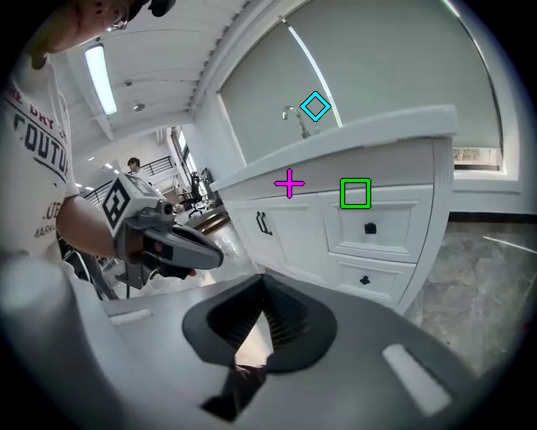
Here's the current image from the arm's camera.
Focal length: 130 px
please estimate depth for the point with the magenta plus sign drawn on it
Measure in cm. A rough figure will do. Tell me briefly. 42 cm, roughly.
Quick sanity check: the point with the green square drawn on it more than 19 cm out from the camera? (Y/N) Y
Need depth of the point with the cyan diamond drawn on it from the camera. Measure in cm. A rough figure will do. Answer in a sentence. The camera is 114 cm from the point with the cyan diamond drawn on it.
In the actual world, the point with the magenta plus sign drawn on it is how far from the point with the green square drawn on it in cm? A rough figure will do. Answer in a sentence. It's about 21 cm.
